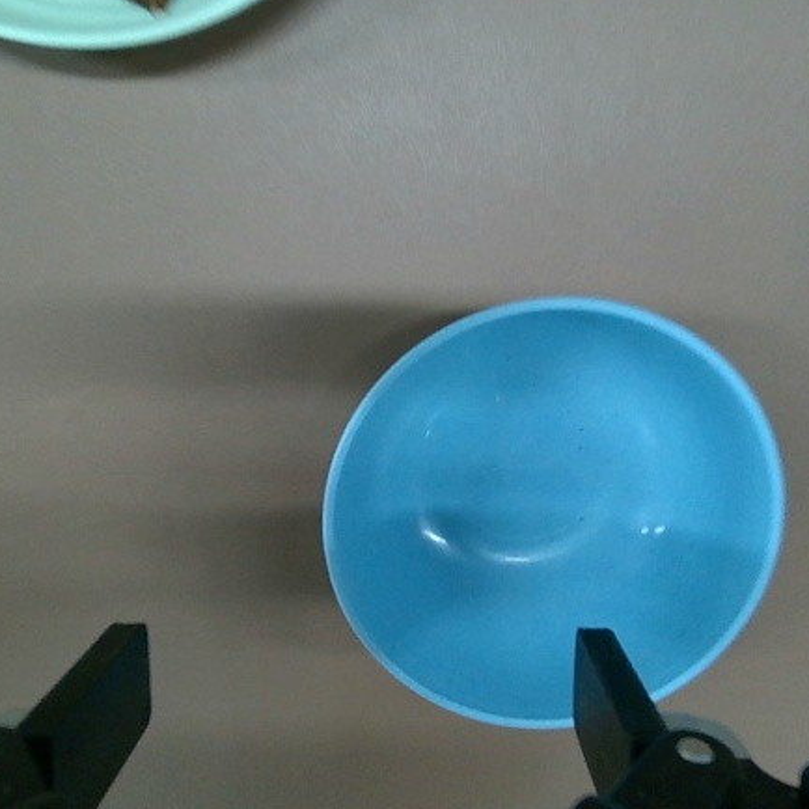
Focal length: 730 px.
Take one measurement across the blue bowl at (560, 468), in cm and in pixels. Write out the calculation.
Real size ≈ 13.4 cm
Edge pixels: (330, 576), (773, 445)
Size in pixels = sqrt((773 - 330)^2 + (576 - 445)^2) = 462 px
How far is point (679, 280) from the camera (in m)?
0.250
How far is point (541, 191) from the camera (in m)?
0.243
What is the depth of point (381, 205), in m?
0.243
